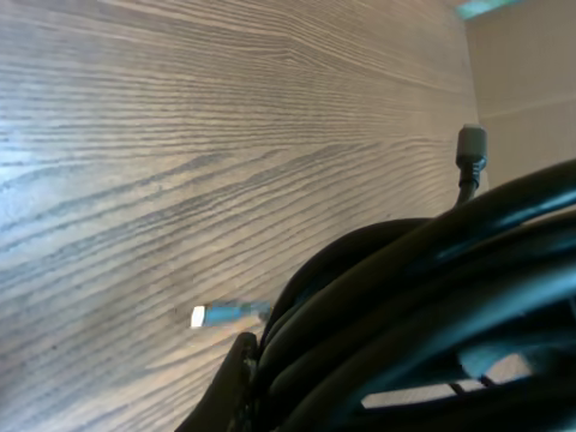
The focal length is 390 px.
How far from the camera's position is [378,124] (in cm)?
47.8

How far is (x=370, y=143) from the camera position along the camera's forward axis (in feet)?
1.500

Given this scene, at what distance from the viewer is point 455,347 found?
6.8cm

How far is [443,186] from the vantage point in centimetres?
62.8

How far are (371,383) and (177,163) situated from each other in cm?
21.6

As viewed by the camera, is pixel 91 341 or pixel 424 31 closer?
pixel 91 341

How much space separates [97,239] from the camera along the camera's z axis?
21.2cm

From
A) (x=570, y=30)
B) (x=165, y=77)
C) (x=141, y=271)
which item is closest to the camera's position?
(x=141, y=271)

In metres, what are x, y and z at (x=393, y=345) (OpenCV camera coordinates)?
(0.018, 0.023, 0.068)

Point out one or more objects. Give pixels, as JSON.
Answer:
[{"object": "small plug", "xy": [469, 148]}]

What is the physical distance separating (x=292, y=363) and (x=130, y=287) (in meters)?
0.172

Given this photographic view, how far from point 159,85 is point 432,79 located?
0.525 m

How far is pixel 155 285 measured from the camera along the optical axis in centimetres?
23.5

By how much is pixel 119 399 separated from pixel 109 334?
36 mm

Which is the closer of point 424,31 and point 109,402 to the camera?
point 109,402

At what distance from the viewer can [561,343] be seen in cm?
6.7

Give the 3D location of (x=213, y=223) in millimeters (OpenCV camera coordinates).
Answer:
(-52, 5, 272)

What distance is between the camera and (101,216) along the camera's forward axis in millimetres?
215
